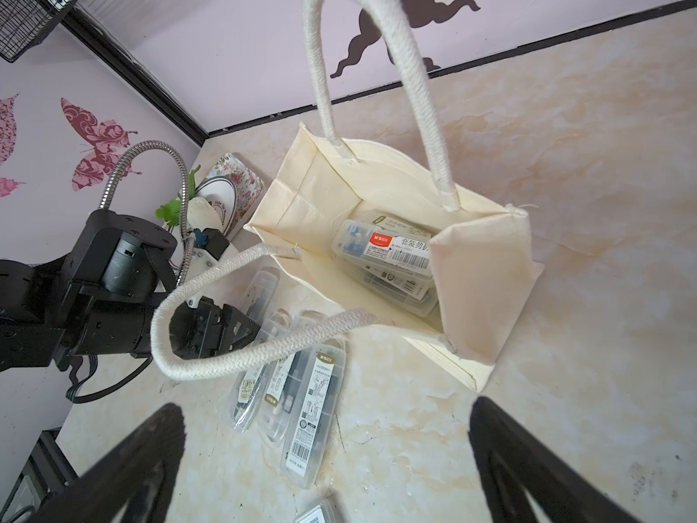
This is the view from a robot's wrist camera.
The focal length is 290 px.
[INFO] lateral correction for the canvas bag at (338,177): Right
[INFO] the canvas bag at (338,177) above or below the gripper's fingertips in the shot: Above
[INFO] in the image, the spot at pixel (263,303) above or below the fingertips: Above
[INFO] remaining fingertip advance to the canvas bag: 10.7 inches
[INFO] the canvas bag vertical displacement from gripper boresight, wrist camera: Up 0.4 inches
